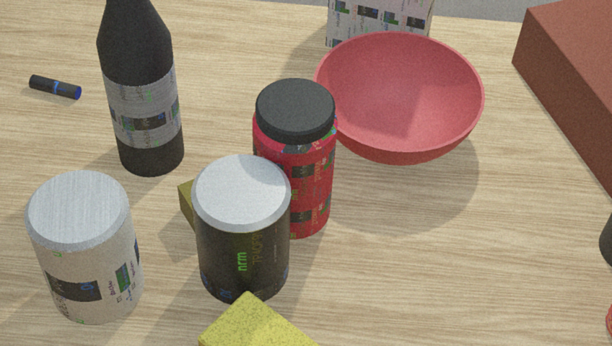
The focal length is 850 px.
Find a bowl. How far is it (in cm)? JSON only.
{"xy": [401, 96], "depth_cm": 84.1}
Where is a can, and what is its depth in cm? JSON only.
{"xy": [86, 246], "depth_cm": 59.3}
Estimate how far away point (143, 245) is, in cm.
72.5
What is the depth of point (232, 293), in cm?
67.1
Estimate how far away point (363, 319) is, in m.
0.685
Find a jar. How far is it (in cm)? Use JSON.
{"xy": [299, 146], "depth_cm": 64.1}
